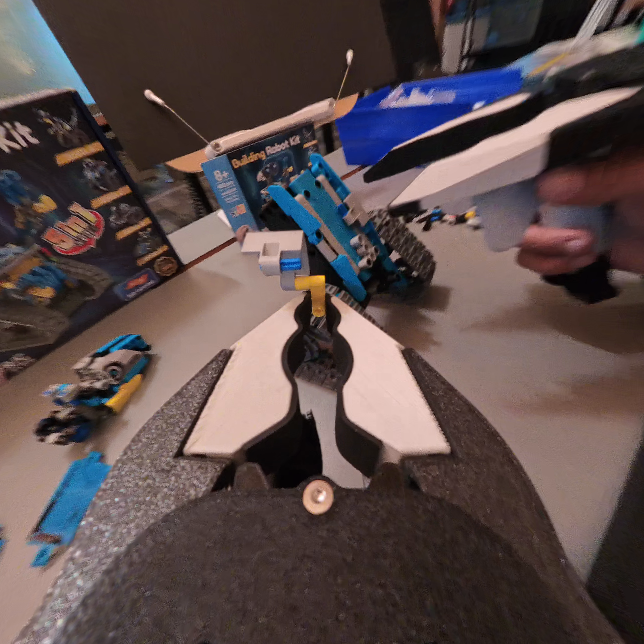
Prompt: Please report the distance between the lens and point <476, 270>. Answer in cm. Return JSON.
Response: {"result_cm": 29.1}

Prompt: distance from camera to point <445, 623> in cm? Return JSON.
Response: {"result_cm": 3.8}

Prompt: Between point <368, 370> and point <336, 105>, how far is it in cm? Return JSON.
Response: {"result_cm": 49.7}

